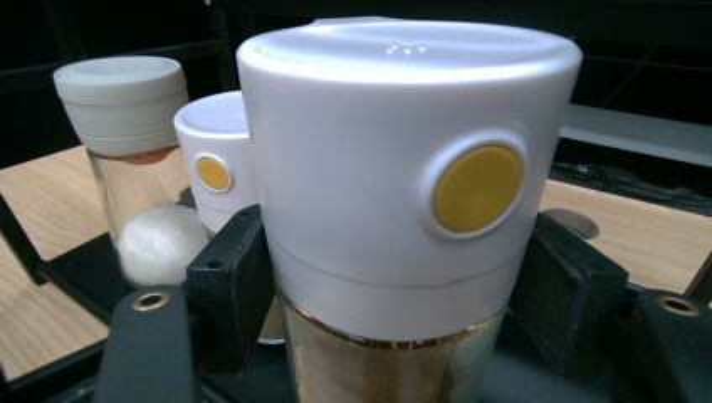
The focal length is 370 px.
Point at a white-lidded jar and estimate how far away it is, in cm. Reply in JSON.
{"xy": [121, 93], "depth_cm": 16.6}
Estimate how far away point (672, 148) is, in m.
1.416
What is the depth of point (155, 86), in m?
0.173
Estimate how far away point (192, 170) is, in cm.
14.6
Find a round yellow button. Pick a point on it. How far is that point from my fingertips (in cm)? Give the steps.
Where the fingertips would meet: at (384, 222), depth ≈ 11.2 cm
Round yellow button: at (214, 173), depth ≈ 14.0 cm
Forward = object depth − fingertip depth = 14.0 − 11.2 = 2.8 cm
Right of the fingertips ≈ -6.3 cm
Down from the fingertips ≈ -1.7 cm
Distance = √(forward² + right² + down²) = √(2.8² + (-6.3)² + (-1.7)²) = 7.1 cm
